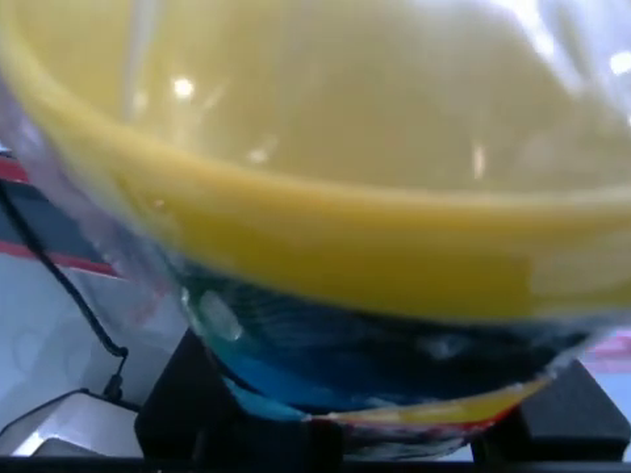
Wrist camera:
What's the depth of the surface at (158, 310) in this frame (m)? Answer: 1.108 meters.
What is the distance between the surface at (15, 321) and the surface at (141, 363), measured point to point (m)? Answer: 0.339 meters.
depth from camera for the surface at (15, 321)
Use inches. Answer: 42.7 inches.
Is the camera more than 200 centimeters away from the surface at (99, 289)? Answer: No.
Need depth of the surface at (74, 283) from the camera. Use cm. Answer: 111.6 centimeters.
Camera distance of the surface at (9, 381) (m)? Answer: 1.045 meters.
